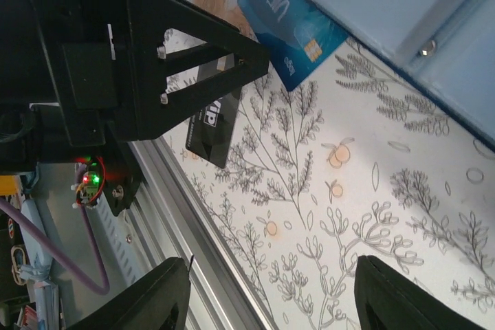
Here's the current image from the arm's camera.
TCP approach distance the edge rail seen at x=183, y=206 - 146 millimeters
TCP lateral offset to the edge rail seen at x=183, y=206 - left by 82 millimeters
